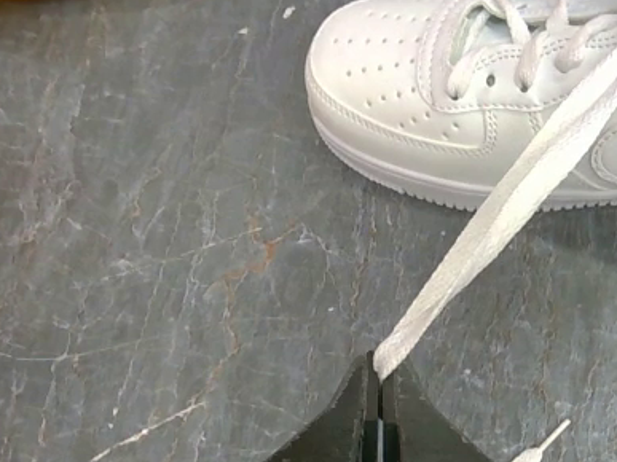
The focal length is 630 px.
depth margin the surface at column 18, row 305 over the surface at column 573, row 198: 4.6 inches
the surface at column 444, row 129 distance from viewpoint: 9.5 inches
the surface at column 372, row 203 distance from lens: 11.9 inches
